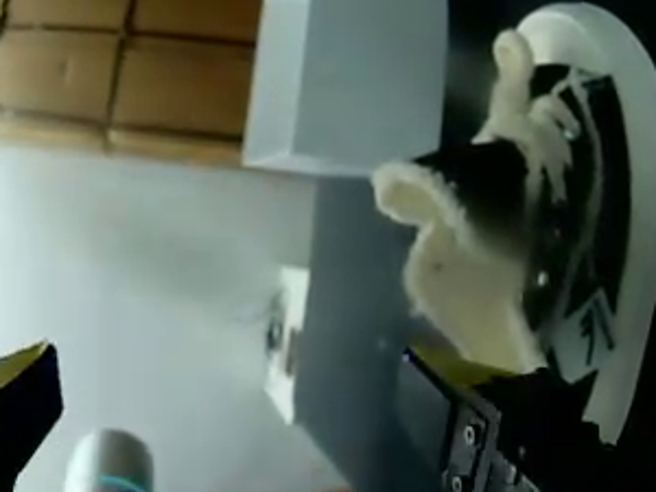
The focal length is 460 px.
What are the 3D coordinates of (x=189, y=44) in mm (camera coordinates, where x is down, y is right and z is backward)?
(-682, -455, -1413)

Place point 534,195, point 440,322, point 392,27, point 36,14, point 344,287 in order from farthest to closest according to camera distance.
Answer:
point 36,14 → point 344,287 → point 392,27 → point 440,322 → point 534,195

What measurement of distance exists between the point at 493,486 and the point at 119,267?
1.600 meters

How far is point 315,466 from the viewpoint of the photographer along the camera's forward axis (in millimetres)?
1712

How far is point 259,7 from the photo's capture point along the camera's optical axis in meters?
1.458

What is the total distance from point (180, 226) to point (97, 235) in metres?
0.298

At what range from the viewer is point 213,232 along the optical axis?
157.5 centimetres

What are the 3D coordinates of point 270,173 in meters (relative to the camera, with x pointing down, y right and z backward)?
(-0.256, -0.204, -1.621)

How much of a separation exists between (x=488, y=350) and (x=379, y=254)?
30.4 centimetres

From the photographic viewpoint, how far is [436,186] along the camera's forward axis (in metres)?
0.167

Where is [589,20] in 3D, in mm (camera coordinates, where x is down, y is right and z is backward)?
(-103, 137, -184)

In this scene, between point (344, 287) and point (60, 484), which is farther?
point (60, 484)

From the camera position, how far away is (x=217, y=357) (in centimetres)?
159.6

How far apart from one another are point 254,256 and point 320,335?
951 mm

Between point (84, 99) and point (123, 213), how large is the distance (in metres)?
0.420

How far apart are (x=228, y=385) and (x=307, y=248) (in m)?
0.577

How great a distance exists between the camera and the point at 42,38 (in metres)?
1.283

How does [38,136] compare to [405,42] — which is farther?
[38,136]

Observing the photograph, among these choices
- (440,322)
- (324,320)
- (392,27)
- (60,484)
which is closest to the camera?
(440,322)

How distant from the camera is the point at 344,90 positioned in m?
0.384

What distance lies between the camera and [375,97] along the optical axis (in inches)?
15.49

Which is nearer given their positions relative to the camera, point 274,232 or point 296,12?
point 296,12

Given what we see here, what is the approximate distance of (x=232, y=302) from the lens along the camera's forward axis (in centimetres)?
160.3
